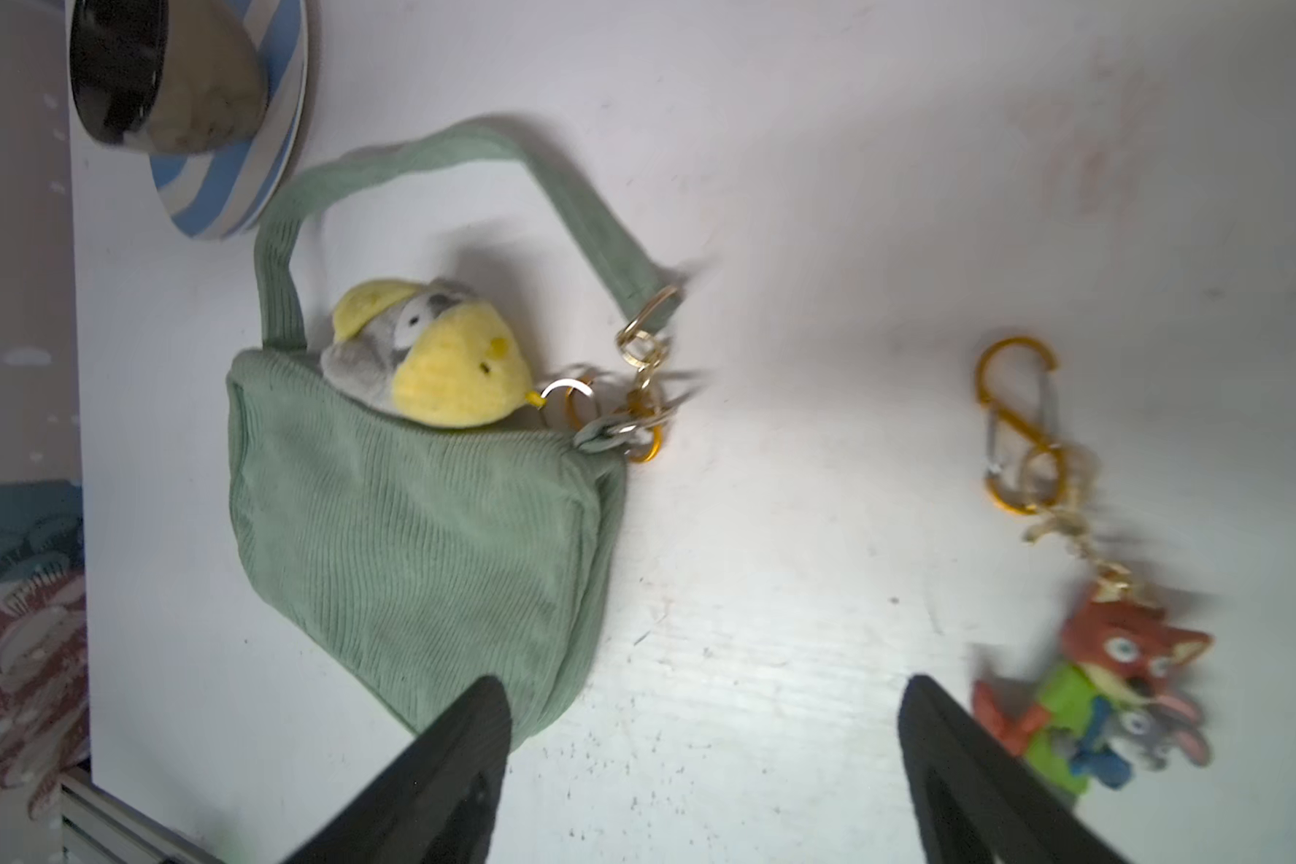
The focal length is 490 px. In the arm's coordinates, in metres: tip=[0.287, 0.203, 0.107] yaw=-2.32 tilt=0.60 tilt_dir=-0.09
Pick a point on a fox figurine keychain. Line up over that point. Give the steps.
Fox figurine keychain: at (1106, 722)
Going straight down, the gripper lands at: (806, 567)
Gap right in the image ≈ 0.087 m
Gap up in the image ≈ -0.028 m
Image right, in the arm's axes = (cos(yaw), sin(yaw)) = (cos(-2.32), sin(-2.32)) = (-0.681, -0.732)
Image up, in the arm's axes = (-sin(yaw), cos(yaw)) = (0.732, -0.681)
Move = gap right × image right + gap up × image up = 0.087 × (-0.681, -0.732) + (-0.028) × (0.732, -0.681) = (-0.080, -0.045) m
Target = tip + move = (0.287, 0.203) + (-0.080, -0.045) = (0.207, 0.158) m
Length of the move = √((-0.080)² + (-0.045)²) = 0.092 m
Lined up already (within 0.02 m)? 0.092 ≥ 0.02, so no
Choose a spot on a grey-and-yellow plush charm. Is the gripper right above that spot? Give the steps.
Grey-and-yellow plush charm: at (425, 357)
Going straight down, the gripper lands at: (806, 567)
Gap right in the image ≈ -0.137 m
Gap up in the image ≈ 0.074 m
Image right, in the arm's axes = (cos(yaw), sin(yaw)) = (cos(-2.32), sin(-2.32)) = (-0.681, -0.732)
Image up, in the arm's axes = (-sin(yaw), cos(yaw)) = (0.732, -0.681)
Move = gap right × image right + gap up × image up = -0.137 × (-0.681, -0.732) + 0.074 × (0.732, -0.681) = (0.147, 0.050) m
Target = tip + move = (0.287, 0.203) + (0.147, 0.050) = (0.434, 0.253) m
Length of the move = √(0.147² + 0.050²) = 0.155 m
Lined up (within 0.02 m)? 0.155 ≥ 0.02, so no
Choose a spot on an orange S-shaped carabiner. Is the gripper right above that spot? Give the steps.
Orange S-shaped carabiner: at (1038, 436)
Going straight down, the gripper lands at: (806, 567)
Gap right in the image ≈ 0.073 m
Gap up in the image ≈ 0.046 m
Image right, in the arm's axes = (cos(yaw), sin(yaw)) = (cos(-2.32), sin(-2.32)) = (-0.681, -0.732)
Image up, in the arm's axes = (-sin(yaw), cos(yaw)) = (0.732, -0.681)
Move = gap right × image right + gap up × image up = 0.073 × (-0.681, -0.732) + 0.046 × (0.732, -0.681) = (-0.016, -0.085) m
Target = tip + move = (0.287, 0.203) + (-0.016, -0.085) = (0.271, 0.118) m
Length of the move = √((-0.016)² + (-0.085)²) = 0.086 m
Lined up (within 0.02 m)? 0.086 ≥ 0.02, so no
